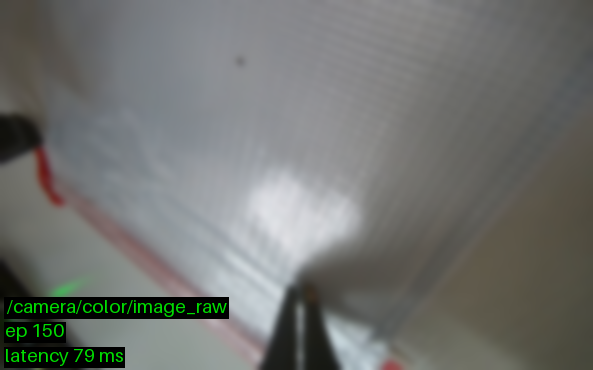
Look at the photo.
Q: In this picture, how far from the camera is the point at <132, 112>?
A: 105 millimeters
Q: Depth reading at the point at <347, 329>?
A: 88 millimeters
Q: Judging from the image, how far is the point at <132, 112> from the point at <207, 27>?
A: 61 millimeters
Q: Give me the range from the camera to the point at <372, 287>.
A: 78 millimeters
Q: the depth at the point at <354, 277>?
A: 80 millimeters
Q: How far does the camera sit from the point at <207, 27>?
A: 77 millimeters
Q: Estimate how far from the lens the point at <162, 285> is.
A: 135 millimeters
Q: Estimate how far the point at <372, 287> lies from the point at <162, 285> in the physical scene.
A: 132 millimeters
